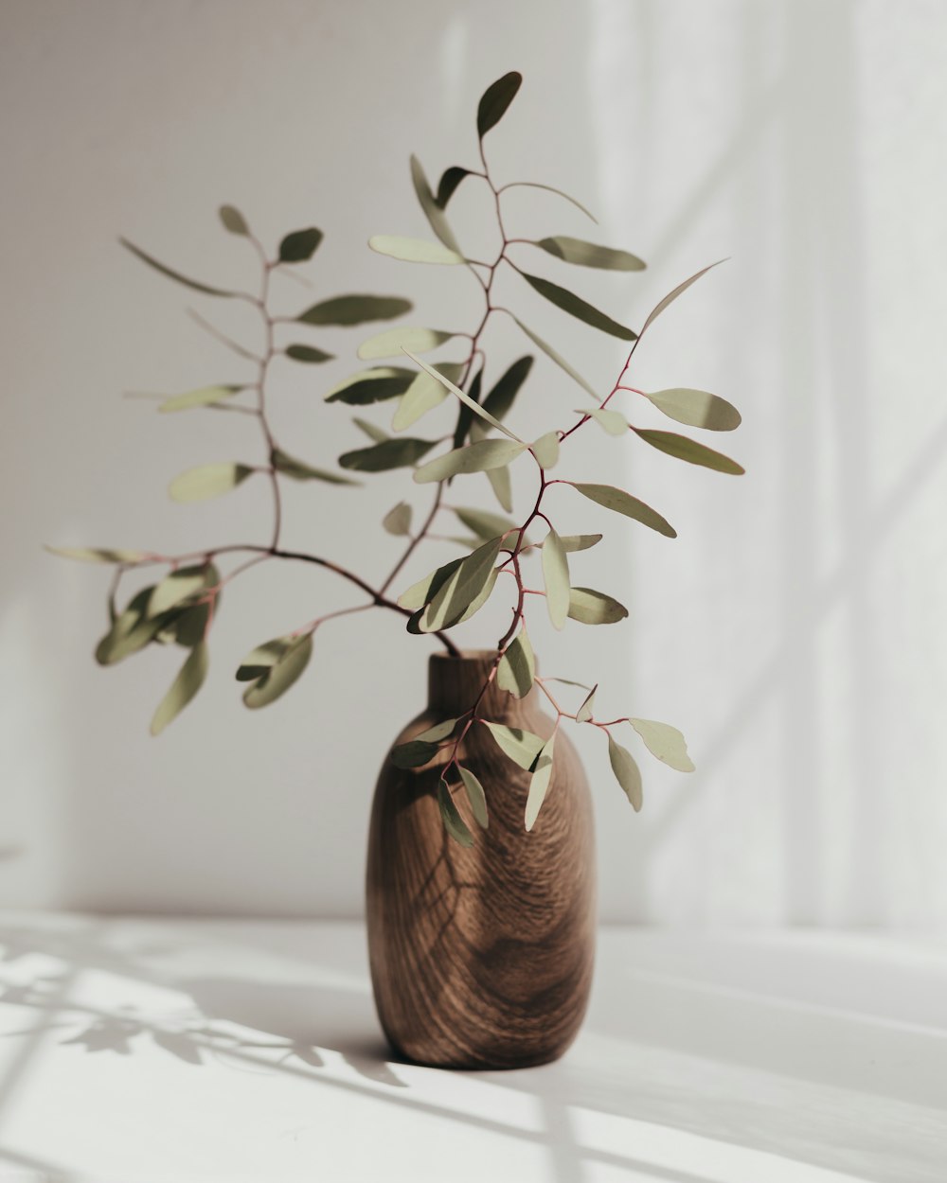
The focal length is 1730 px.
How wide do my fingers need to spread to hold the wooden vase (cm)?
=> approximately 11.7 centimeters
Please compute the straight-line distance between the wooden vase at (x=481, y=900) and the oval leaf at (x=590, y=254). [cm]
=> approximately 33.8 centimeters
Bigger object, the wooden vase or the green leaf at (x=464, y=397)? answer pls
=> the wooden vase
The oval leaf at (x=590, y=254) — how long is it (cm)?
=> approximately 5.9 centimeters
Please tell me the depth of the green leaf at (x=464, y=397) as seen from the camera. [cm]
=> approximately 78.8 centimeters
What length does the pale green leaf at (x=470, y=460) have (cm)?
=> approximately 5.2 centimeters
